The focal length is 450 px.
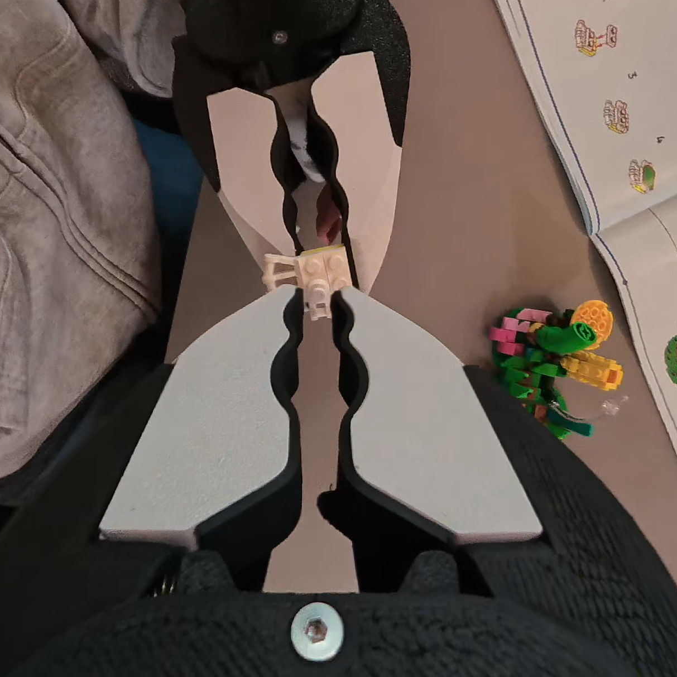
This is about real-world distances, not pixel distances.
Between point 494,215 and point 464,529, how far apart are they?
0.274 meters

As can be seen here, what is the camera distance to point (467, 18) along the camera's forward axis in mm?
277

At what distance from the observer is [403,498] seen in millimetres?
70

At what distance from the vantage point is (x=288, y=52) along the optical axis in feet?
0.556

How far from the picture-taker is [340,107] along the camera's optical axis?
163mm

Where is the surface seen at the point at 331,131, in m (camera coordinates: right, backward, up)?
(-0.003, -0.161, 0.076)

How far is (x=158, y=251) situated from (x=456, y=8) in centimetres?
27.2

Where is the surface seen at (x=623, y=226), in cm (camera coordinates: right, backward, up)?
(19.1, -30.8, 7.6)

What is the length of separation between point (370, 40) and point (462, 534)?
0.570ft

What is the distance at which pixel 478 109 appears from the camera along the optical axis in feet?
0.944

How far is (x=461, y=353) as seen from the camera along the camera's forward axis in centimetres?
31.9

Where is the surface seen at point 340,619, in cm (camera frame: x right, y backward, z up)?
(0.0, -5.3, -3.2)

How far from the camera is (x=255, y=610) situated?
0.053 meters

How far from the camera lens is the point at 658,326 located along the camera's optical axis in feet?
1.060

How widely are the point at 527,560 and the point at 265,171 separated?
0.478ft

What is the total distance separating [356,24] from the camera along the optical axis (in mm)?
168
